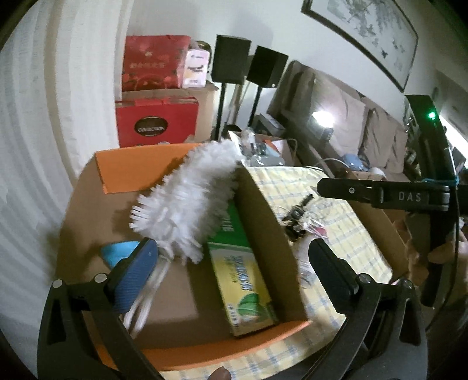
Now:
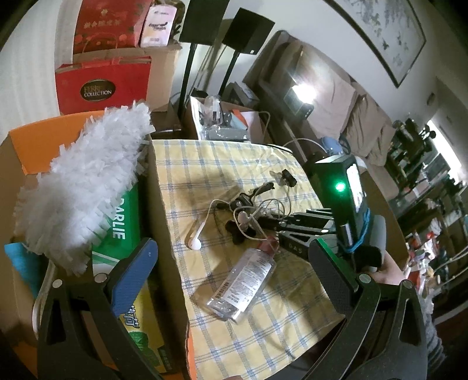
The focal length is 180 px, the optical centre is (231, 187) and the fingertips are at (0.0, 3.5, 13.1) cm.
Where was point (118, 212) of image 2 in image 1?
[225, 215]
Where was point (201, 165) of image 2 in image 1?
[262, 184]
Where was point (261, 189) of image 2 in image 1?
[306, 199]
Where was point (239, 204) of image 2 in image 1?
[296, 213]
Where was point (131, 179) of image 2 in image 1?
[230, 193]
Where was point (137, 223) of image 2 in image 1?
[239, 221]
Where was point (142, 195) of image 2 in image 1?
[236, 204]
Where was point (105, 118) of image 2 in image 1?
[208, 149]
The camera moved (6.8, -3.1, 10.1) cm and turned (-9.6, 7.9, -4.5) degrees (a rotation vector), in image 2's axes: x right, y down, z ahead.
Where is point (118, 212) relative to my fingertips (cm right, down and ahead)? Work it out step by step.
Same point in image 1: (225, 215)
Lens distortion: too large to triangulate
Depth ≈ 15.7 cm
Right of the camera ≈ -11.6 cm
Down from the camera ≈ 2.5 cm
From the fingertips = (right, down, depth) - fingertips = (-11.6, 2.5, 15.7) - (0.0, 3.5, 13.1) = (-11.6, -1.0, 2.6) cm
Between the fingers? no
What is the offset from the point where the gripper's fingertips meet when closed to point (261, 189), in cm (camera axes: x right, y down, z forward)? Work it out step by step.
Same point in image 1: (306, 199)
Lens distortion: too large to triangulate
Depth ≈ 30.9 cm
Right of the camera = (x - centre x) * depth / focal length = (261 - 231) * 30.9 / 180 = 5.2 cm
Down from the camera = (y - centre y) * depth / focal length = (189 - 187) * 30.9 / 180 = 0.3 cm
From the fingertips = (right, down, depth) - fingertips = (5.2, 0.3, 30.9) - (0.0, 3.5, 13.1) = (5.2, -3.2, 17.8) cm
Between the fingers? no
